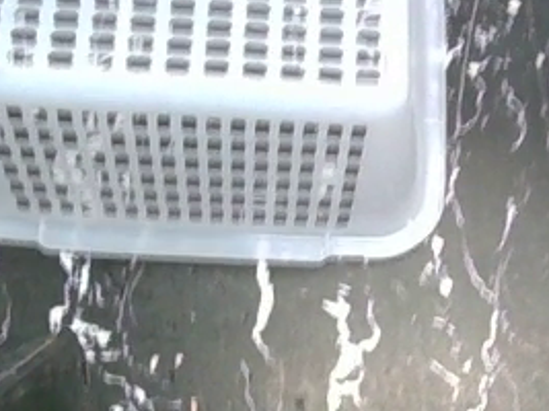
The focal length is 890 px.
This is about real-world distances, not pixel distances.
Prompt: I'm wondering how far the point at (443, 231) is from the point at (496, 257).
Response: About 31 millimeters.

Prompt: What distance separates the point at (153, 206) from the camera?
Response: About 434 millimeters.

Prompt: Tell me the distance between the point at (128, 218) and the point at (330, 181).
Response: About 104 millimeters.

Prompt: Along the viewing direction, how far away is the point at (404, 56)?
Response: About 379 millimeters.

Prompt: Find the distance between the point at (330, 181) and the camera.
Response: About 412 millimeters.

Prompt: What depth does the camera see the point at (496, 257) at?
Response: About 455 millimeters.

Prompt: Distance from camera to the point at (424, 181): does it exceed 1000 millimeters? Return a boolean.
Response: False

Prompt: Estimate how far from the lens the point at (128, 218) is.
Response: About 444 millimeters.

